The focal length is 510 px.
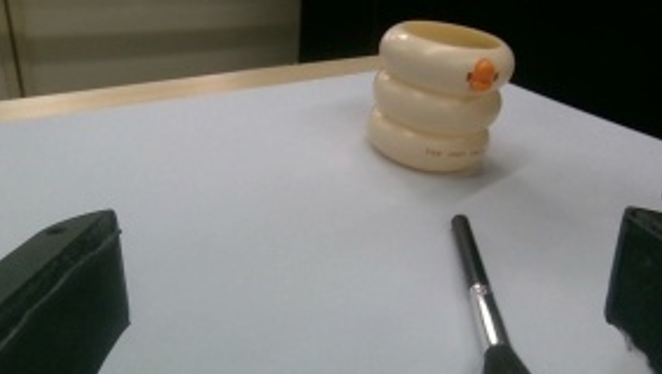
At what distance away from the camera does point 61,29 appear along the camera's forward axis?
54.20 inches

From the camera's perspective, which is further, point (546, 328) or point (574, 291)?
point (574, 291)

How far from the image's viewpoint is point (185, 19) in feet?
5.239

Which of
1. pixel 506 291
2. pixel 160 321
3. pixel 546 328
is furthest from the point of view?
pixel 506 291

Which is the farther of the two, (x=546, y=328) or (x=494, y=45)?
(x=494, y=45)

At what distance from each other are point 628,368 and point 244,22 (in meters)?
1.691

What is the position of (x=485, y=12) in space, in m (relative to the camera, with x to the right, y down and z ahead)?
(0.366, -0.414, 1.219)

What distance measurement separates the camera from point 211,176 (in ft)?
1.143

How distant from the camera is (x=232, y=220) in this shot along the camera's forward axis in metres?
0.306

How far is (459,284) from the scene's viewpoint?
0.284 m

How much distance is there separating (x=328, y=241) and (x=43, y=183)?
183mm

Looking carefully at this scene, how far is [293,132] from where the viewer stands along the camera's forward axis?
43.2cm

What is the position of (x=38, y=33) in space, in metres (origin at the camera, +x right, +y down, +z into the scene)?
(-0.790, -0.415, 1.339)

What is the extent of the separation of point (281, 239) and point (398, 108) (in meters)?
0.148

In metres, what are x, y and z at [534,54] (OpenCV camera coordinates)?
(0.446, -0.290, 1.127)

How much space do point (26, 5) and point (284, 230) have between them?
4.429ft

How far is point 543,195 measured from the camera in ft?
1.295

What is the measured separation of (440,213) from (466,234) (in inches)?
1.61

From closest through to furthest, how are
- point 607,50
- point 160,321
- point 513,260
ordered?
point 160,321, point 513,260, point 607,50

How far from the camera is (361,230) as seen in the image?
31.7cm

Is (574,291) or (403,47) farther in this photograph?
(403,47)

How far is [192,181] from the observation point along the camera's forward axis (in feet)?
1.112

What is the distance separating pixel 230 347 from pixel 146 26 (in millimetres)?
1508
